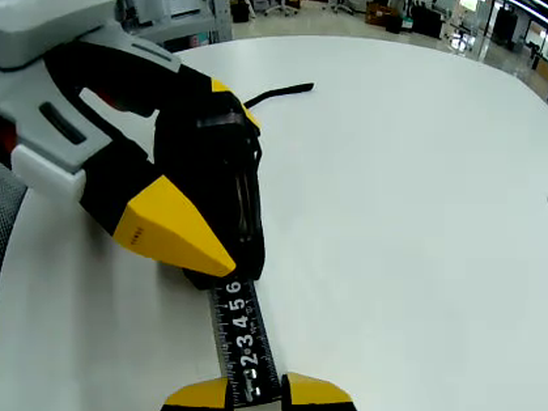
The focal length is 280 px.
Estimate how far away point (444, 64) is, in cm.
36.9
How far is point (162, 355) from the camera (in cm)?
13.4
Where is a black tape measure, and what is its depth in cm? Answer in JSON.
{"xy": [243, 344], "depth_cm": 12.3}
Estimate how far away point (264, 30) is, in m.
2.496
